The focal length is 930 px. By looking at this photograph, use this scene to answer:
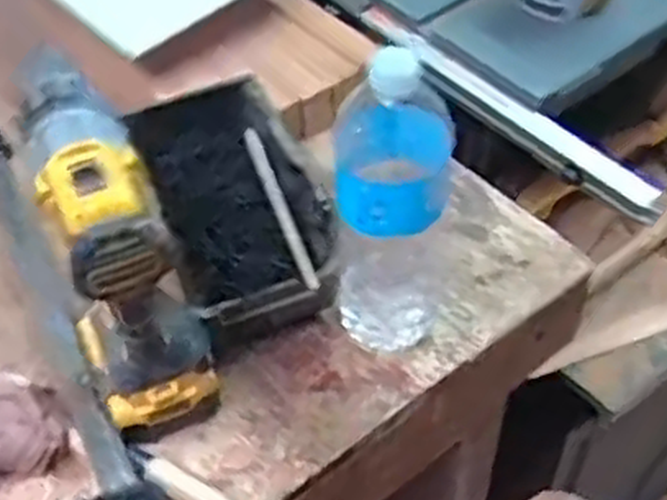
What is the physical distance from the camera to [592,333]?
3.582 ft

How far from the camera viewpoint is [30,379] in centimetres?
73.0

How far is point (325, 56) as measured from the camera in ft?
3.06

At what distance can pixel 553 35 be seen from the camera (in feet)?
3.38

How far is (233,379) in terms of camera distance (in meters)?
0.74

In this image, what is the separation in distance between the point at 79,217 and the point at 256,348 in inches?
10.79

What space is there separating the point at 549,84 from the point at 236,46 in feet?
1.19

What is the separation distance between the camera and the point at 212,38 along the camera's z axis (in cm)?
96.1

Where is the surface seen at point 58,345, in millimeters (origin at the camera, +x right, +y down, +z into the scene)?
(-226, 78, 756)

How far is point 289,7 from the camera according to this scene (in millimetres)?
984

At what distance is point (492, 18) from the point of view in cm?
99.9

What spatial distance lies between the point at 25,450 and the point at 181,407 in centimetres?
12.3

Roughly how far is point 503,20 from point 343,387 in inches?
19.04

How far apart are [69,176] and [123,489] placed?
0.778 ft

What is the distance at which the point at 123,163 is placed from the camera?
54.0 centimetres

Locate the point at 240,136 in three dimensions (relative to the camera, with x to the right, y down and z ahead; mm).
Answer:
(-81, -96, 809)

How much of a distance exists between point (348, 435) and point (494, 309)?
0.548 ft

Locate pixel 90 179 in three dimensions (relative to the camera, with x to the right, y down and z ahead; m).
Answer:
(-0.136, -0.039, 0.523)
